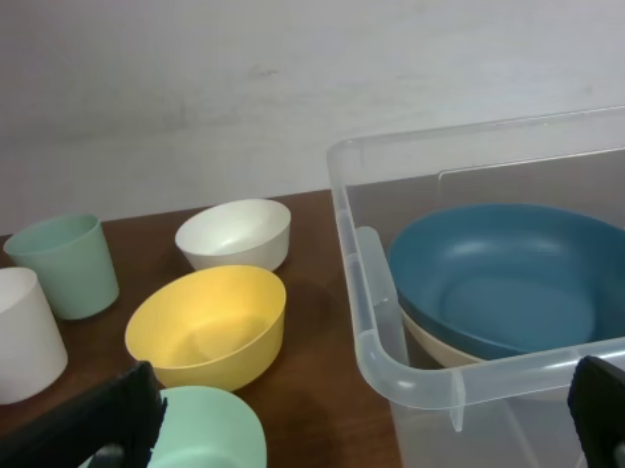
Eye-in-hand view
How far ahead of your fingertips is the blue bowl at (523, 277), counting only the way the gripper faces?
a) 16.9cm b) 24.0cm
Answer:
b
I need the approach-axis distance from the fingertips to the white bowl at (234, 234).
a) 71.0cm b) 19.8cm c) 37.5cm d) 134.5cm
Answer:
c
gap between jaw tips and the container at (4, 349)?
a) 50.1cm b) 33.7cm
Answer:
b
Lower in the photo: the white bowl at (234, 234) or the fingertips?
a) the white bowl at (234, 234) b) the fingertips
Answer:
b
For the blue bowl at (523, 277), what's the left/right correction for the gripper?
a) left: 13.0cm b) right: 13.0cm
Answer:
b
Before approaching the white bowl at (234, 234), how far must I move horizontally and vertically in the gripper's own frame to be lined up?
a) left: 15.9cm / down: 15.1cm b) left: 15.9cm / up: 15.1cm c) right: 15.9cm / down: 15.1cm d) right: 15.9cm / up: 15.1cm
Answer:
a
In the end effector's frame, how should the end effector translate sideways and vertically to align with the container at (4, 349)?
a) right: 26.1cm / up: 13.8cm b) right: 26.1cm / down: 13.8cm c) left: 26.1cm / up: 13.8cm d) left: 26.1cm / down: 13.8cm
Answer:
d
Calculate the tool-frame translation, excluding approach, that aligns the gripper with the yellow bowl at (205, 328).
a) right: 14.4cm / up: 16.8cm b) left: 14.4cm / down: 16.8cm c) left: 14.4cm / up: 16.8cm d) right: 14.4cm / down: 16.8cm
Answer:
b
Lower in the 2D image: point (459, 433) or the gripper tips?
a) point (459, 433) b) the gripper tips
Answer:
a
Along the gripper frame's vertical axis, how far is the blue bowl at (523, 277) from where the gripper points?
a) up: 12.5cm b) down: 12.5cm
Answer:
b
